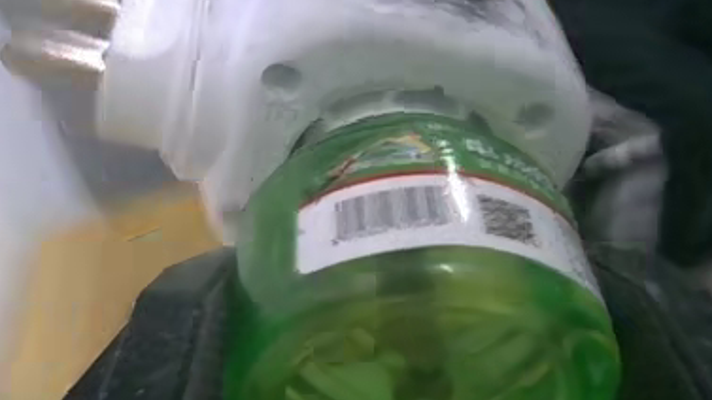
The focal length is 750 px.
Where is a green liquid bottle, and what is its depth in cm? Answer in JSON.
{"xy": [425, 357], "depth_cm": 7.5}
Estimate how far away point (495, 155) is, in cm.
8.4
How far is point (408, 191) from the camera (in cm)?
8.2
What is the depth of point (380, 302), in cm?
7.0
